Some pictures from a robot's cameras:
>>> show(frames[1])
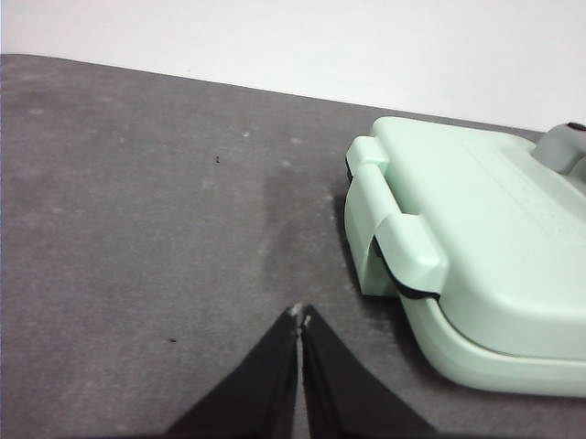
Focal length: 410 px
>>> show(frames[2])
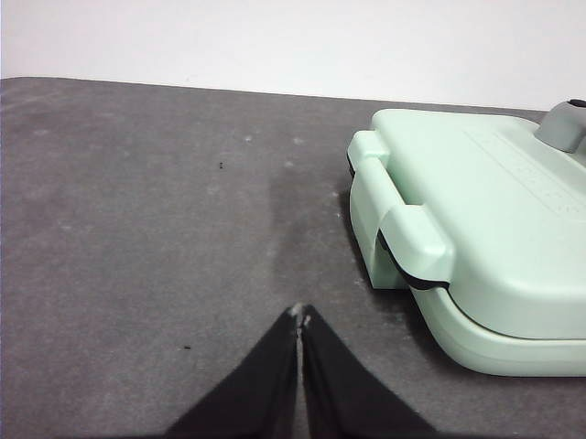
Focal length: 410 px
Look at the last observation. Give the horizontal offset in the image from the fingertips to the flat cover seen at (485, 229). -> right by 100 millimeters
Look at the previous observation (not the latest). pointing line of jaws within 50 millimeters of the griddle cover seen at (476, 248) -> no
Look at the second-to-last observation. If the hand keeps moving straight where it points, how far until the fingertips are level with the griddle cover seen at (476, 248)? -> 102 millimeters
